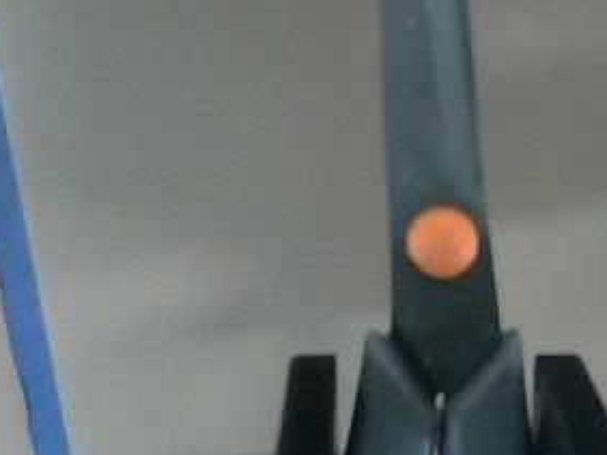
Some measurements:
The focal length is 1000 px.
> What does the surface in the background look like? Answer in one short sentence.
It is a plain, greyish surface.
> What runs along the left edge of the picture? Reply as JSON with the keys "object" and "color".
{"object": "strip", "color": "blue"}
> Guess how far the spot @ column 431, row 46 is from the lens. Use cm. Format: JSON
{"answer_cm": 14.3}
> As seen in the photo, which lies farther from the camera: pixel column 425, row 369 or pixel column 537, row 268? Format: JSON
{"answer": "pixel column 537, row 268"}
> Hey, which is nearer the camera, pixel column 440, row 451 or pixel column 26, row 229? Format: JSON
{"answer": "pixel column 440, row 451"}
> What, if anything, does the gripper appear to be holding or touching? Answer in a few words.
A long dark object
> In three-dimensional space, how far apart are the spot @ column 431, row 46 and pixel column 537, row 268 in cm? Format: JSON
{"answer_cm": 10.7}
